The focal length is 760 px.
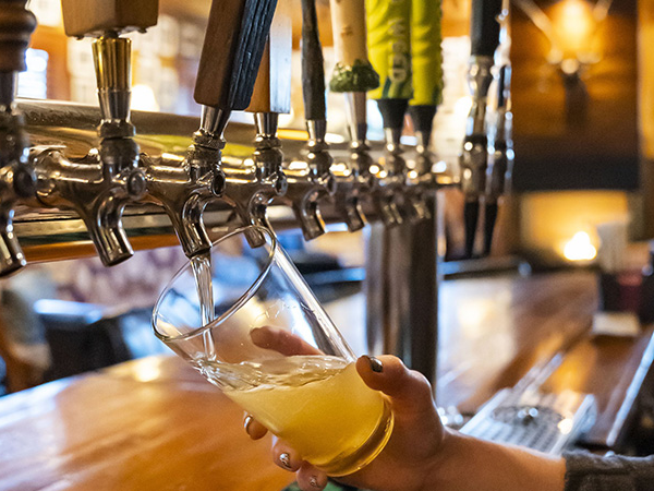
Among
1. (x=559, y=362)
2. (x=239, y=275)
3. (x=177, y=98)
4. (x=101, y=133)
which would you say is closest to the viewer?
(x=101, y=133)

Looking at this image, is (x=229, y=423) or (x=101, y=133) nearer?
(x=101, y=133)

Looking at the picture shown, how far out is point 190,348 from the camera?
23.7 inches

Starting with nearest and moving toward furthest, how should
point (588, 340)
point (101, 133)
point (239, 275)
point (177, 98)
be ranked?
point (101, 133), point (239, 275), point (588, 340), point (177, 98)

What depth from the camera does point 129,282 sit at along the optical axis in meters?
5.92

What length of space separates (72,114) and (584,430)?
3.93ft

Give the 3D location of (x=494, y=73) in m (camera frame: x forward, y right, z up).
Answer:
(1.05, 0.23, 0.24)

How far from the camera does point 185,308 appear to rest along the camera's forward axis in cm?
67

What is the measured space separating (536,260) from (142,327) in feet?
18.3

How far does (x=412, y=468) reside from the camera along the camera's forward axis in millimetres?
993

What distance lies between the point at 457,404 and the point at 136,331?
149cm

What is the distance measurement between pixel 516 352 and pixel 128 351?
1285mm

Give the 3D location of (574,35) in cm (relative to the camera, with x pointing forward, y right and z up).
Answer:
(663, 216, 183)

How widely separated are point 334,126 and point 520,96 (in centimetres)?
214

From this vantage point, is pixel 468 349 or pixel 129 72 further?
pixel 468 349

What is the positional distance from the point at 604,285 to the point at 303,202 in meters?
2.42

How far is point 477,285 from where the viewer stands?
4125mm

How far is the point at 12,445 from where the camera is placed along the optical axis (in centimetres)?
111

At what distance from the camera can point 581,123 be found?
6.69 m

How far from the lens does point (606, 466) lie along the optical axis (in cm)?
112

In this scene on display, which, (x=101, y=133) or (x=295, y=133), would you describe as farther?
(x=295, y=133)

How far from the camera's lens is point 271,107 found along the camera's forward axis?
27.5 inches

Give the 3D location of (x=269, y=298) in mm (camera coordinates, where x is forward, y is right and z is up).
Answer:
(623, -47, -43)
